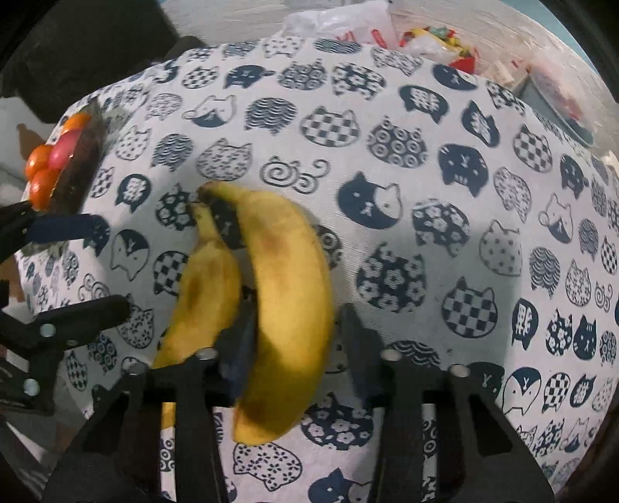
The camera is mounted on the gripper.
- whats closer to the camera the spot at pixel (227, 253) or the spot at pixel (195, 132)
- The spot at pixel (227, 253).
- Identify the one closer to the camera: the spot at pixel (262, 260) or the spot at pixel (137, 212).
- The spot at pixel (262, 260).
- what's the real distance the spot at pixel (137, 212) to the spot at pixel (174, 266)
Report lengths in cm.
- 5.9 centimeters.
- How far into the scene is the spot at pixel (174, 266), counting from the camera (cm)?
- 14.3 centimeters.
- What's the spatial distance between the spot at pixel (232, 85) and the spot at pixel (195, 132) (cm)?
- 5.6 centimeters.
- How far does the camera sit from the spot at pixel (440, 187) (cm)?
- 12.9 centimeters.
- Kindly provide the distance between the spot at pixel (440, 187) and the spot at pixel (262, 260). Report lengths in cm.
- 11.8 centimeters.
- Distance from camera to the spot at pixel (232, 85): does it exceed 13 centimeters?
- Yes.
